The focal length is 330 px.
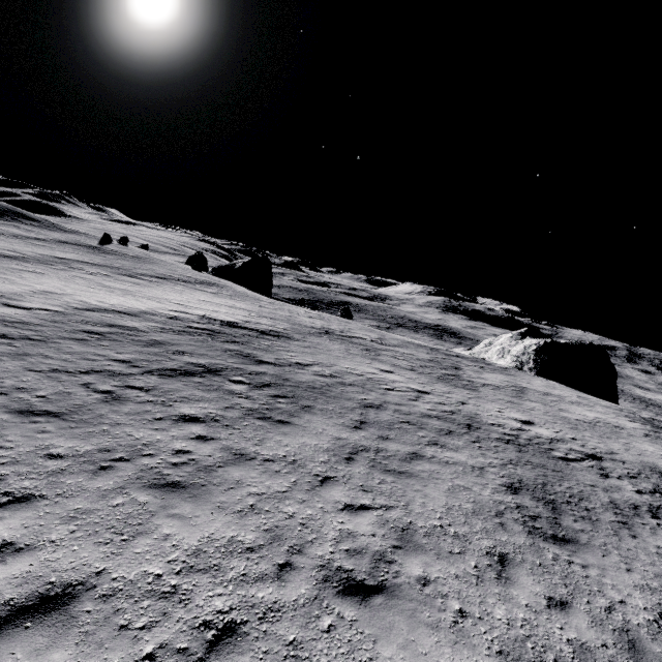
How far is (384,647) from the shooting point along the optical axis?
15.4 ft

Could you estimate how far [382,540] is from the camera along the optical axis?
6.70m

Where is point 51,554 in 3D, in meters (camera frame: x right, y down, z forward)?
(-4.03, 3.22, 4.76)

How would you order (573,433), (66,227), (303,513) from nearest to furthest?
(303,513), (573,433), (66,227)

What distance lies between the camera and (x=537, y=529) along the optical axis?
27.8 feet

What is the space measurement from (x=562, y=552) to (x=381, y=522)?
4506 mm

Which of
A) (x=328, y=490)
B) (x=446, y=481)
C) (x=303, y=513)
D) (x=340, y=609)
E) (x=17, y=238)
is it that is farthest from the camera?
(x=17, y=238)

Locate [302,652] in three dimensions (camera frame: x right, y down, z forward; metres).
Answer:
(-0.37, 4.22, 4.35)

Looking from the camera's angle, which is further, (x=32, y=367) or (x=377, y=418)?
(x=377, y=418)

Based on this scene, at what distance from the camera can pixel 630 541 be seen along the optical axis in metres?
9.01

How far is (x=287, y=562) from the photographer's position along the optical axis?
5629mm

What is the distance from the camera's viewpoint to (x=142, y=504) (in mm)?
6047

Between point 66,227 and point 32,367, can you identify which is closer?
point 32,367

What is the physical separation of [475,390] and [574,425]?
5.48 meters

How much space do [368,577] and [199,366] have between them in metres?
10.1

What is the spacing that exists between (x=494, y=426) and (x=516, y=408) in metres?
5.32

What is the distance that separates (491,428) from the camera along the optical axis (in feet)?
49.8

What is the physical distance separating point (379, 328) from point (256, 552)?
7477cm

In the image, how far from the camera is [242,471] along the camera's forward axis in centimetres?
770

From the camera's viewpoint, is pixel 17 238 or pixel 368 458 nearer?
pixel 368 458

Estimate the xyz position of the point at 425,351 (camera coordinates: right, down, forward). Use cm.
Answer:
(898, 191, 3141)

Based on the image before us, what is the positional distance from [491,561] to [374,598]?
309 centimetres

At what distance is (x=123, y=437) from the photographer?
307 inches
